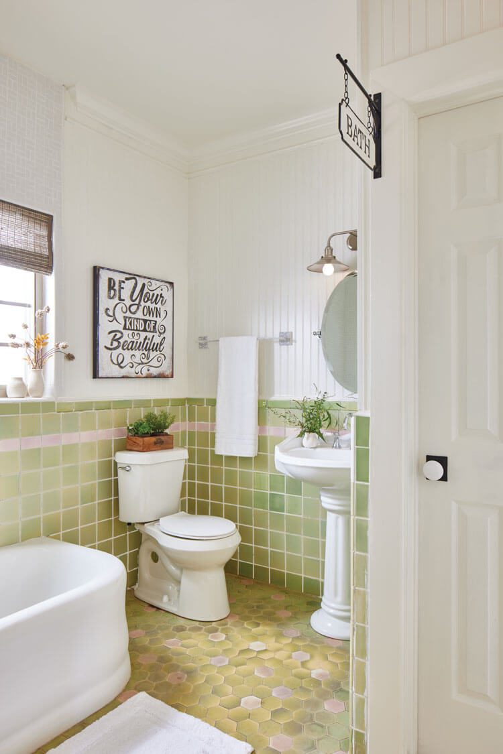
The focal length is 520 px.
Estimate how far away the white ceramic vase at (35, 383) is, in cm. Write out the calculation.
Edges: (35, 369), (35, 398)
Real size ≈ 14.0 cm
Size in the image = 398 - 369 = 29 px
Depth = focal length * real size / size in the image = 520 * 14.0 / 29 = 251.0 cm
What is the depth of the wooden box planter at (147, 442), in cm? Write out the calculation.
Edges: (125, 444), (174, 441)
Real size ≈ 26.5 cm
Size in the image = sqrt((174 - 125)^2 + (444 - 441)^2) = 49 px
Depth = focal length * real size / size in the image = 520 * 26.5 / 49 = 281.2 cm
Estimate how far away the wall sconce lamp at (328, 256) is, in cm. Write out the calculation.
Edges: (356, 230), (323, 275)
Real size ≈ 28.7 cm
Size in the image = sqrt((356 - 323)^2 + (275 - 230)^2) = 56 px
Depth = focal length * real size / size in the image = 520 * 28.7 / 56 = 266.5 cm
